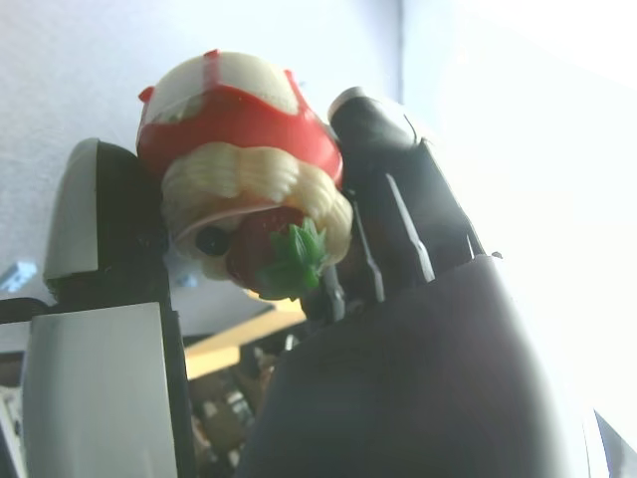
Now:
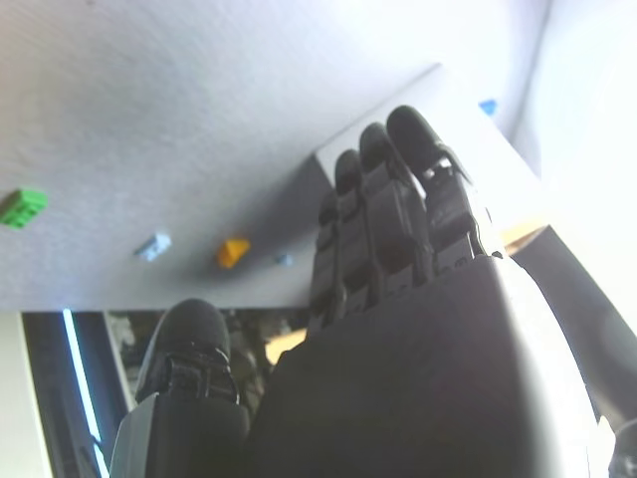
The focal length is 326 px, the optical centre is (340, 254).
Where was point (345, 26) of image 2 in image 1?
[194, 45]
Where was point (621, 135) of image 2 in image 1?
[474, 145]
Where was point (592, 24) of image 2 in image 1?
[434, 49]
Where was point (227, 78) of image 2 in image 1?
[69, 93]
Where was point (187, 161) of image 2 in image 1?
[39, 180]
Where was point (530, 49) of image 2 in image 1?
[393, 71]
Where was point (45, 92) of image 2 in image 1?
out of view
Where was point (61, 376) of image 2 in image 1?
out of view
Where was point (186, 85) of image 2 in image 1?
[21, 100]
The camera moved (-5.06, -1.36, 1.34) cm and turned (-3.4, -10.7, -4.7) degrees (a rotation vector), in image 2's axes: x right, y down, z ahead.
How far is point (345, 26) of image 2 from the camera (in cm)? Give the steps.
Same point in image 1: (194, 45)
Lens distortion: small
Corrected for the turn = (194, 45) rotated by (3.4, 10.7, 4.7) degrees = (275, 21)
Disparity in x = 275 - 345 = -70 px
Pixels from centre = 275 - 340 = -65 px
Depth = (focal length * move right - pixels from centre * move ahead) / disparity = (326 * (-5.06) - (-65) * 1.34) / (-70) = (-1649.56 - (-87.1)) / (-70) = -1562.46 / (-70) = 22.3 cm
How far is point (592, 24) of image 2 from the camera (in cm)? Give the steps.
Same point in image 1: (434, 49)
Lens distortion: too large to triangulate
Estimated depth ≈ 27.9 cm
